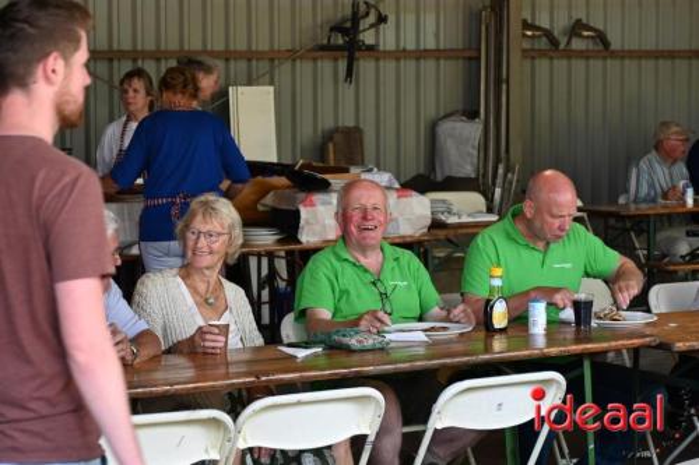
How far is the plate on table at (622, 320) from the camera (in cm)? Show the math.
Edge pixels: (593, 321), (656, 316)
Actual span ≈ 23.0 cm
Span in the image = √((656 − 593)² + (321 − 316)²) = 63 px
Focal length ≈ 1950 px
Depth = focal length × actual span ÷ span in the image = 1950 × 23.0 ÷ 63 = 711.9 cm
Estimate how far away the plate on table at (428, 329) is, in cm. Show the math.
Edge pixels: (384, 329), (472, 329)
Actual span ≈ 30.8 cm
Span in the image = 472 − 384 = 88 px
Depth = focal length × actual span ÷ span in the image = 1950 × 30.8 ÷ 88 = 682.5 cm
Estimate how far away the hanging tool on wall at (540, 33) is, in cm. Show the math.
Edge pixels: (521, 27), (559, 41)
Actual span ≈ 36.5 cm
Span in the image = √((559 − 521)² + (41 − 27)²) = 40 px
Depth = focal length × actual span ÷ span in the image = 1950 × 36.5 ÷ 40 = 1779.4 cm
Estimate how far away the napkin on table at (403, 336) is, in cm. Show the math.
Edge pixels: (384, 336), (427, 336)
Actual span ≈ 14.4 cm
Span in the image = 427 − 384 = 43 px
Depth = focal length × actual span ÷ span in the image = 1950 × 14.4 ÷ 43 = 653.0 cm
